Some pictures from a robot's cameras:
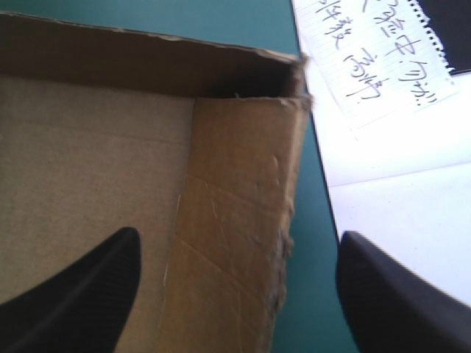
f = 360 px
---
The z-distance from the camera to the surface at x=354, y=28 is 26.0 cm.
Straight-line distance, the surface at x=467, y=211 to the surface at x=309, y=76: 13.8 cm.
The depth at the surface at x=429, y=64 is 25.5 cm.
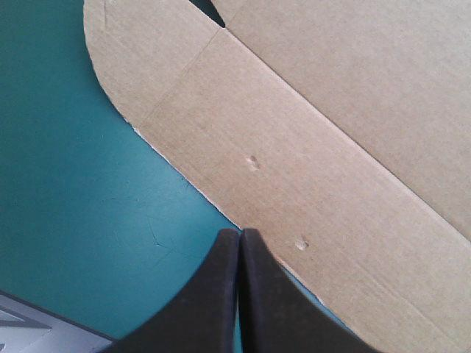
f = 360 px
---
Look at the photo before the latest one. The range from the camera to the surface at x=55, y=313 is 7.1 cm.
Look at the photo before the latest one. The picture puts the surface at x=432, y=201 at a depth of 24.4 cm.
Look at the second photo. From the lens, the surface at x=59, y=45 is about 26.7 cm away.
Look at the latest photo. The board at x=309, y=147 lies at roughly 24.9 cm from the camera.
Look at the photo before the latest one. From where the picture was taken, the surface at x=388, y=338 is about 8.6 cm away.
